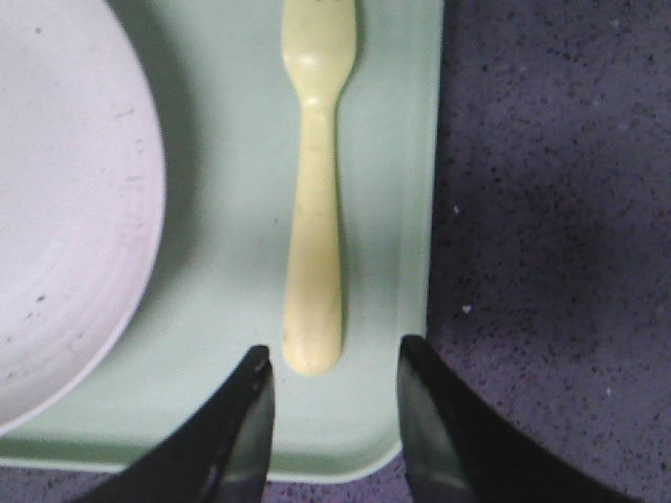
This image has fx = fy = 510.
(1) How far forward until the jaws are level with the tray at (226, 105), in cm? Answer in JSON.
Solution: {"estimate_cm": 10}
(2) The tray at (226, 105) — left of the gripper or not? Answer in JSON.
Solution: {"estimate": true}
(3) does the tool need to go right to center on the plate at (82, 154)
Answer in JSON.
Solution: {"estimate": false}
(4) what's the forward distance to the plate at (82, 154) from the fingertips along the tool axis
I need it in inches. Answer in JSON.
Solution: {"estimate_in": 4}
